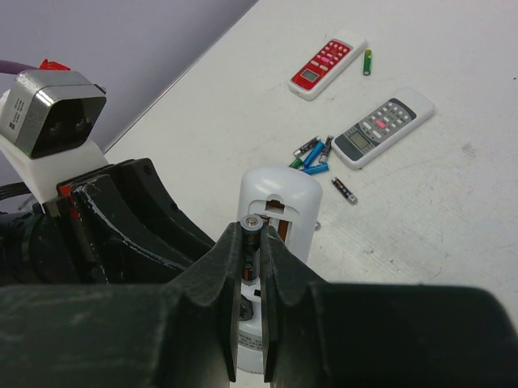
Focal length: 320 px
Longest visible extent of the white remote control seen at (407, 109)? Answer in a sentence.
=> A ruler laid along the white remote control seen at (407, 109) would read about 0.135 m.
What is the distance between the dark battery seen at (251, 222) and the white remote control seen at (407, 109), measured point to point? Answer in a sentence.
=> The vector from the dark battery seen at (251, 222) to the white remote control seen at (407, 109) has a length of 0.357 m.
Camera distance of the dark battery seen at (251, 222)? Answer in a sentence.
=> The range from the camera to the dark battery seen at (251, 222) is 0.139 m.
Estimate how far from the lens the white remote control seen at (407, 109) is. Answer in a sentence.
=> The camera sees the white remote control seen at (407, 109) at a depth of 0.411 m.
